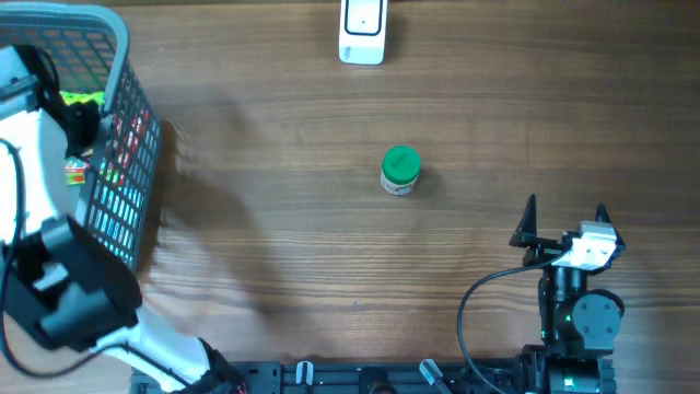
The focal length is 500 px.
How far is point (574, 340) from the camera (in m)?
0.60
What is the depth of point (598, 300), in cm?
59.2
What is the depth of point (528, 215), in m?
0.71
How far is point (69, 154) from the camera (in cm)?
73.6
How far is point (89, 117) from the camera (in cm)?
74.9
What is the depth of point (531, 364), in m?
0.66
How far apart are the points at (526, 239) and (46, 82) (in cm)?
66.8
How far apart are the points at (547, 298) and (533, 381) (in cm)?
11.3
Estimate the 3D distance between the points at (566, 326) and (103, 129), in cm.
71.5
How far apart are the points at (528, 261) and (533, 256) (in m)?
0.03
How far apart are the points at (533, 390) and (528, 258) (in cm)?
17.3
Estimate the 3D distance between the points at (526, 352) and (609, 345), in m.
0.16
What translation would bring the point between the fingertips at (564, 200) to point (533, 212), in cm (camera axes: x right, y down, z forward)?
-5.5, 1.7, -2.3
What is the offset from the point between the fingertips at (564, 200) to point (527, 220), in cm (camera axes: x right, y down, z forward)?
-6.7, 2.7, -3.3
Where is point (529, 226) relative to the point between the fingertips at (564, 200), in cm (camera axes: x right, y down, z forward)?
-6.6, 3.5, -3.9
